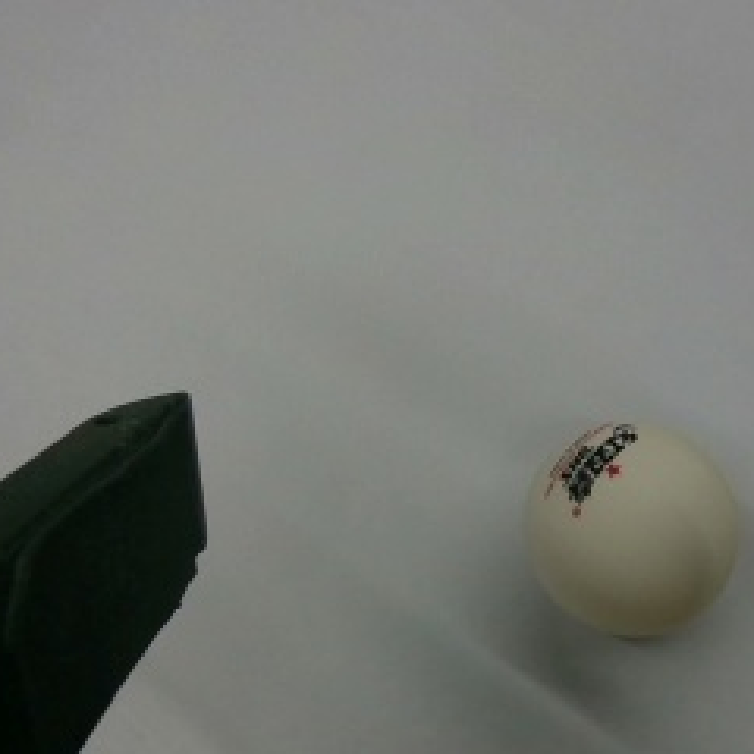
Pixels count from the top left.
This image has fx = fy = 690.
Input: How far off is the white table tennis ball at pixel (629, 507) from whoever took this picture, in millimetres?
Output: 114 millimetres
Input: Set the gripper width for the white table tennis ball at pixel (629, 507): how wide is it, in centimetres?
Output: 3.6 centimetres
